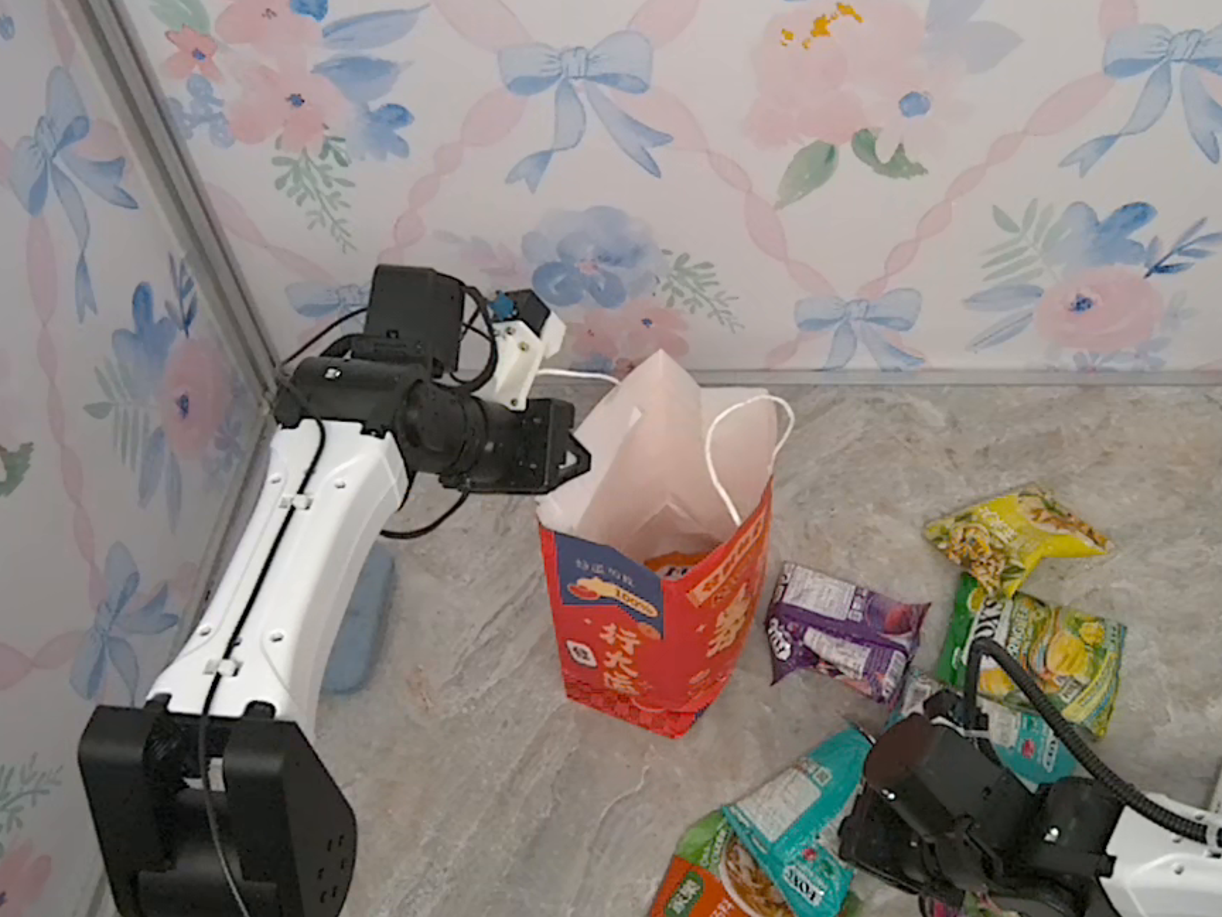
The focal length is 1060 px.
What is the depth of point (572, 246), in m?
1.14
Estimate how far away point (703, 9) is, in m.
0.94
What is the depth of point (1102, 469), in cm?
115.6
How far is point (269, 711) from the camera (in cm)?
46.5
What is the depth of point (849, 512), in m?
1.12
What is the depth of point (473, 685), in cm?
98.5
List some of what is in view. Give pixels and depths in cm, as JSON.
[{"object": "purple snack packet", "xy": [849, 636], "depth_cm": 97.1}, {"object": "yellow corn snack bag", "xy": [1000, 542], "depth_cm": 104.3}]
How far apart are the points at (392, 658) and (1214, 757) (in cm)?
75.6
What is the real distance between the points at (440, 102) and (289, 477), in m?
0.58
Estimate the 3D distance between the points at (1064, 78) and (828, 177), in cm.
23.9
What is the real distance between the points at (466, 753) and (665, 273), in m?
0.55
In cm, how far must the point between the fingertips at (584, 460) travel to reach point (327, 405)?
28.2
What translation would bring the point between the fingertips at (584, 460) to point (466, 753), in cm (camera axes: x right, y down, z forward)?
-11.7, 25.8, 9.7
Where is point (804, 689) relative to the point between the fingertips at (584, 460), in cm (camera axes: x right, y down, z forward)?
18.7, 21.0, 14.1
